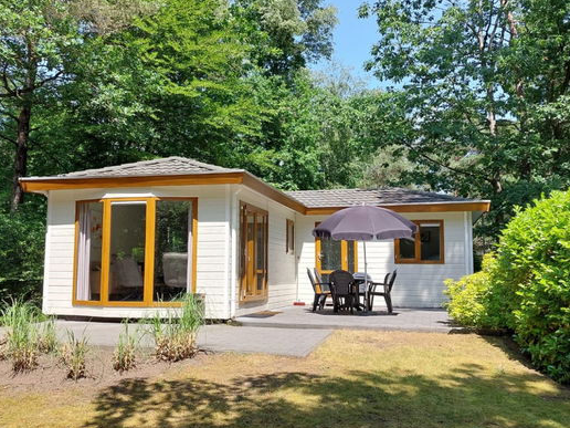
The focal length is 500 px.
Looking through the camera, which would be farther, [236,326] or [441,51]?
[441,51]

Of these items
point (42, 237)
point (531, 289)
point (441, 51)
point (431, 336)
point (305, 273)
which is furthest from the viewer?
point (441, 51)

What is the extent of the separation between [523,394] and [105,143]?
13300 mm

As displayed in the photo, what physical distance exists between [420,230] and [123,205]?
6984mm

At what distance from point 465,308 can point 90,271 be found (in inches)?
243

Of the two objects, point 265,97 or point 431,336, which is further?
point 265,97

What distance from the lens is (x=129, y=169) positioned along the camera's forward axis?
8.96 metres

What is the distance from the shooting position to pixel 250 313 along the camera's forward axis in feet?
30.2

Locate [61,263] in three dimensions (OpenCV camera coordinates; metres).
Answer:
(-4.02, 0.89, 8.72)

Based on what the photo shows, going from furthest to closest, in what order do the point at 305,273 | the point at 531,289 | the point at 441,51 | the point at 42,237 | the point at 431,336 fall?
the point at 441,51 > the point at 305,273 > the point at 42,237 > the point at 431,336 > the point at 531,289

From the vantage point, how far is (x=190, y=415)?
143 inches

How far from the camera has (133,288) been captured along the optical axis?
848 cm

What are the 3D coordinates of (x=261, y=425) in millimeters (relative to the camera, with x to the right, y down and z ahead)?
(-167, 1461, 3444)

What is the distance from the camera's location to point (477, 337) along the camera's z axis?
22.6 feet

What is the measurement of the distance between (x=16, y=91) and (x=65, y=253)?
557cm

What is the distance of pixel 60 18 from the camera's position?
1069 centimetres

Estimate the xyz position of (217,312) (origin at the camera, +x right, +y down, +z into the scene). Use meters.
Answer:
(-1.12, 1.61, 8.14)

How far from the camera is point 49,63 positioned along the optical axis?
11206mm

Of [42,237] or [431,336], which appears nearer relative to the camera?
[431,336]

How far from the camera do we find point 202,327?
7461 millimetres

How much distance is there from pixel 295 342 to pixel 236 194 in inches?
118

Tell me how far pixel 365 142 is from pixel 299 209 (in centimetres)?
707

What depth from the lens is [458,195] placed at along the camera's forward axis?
1810 cm
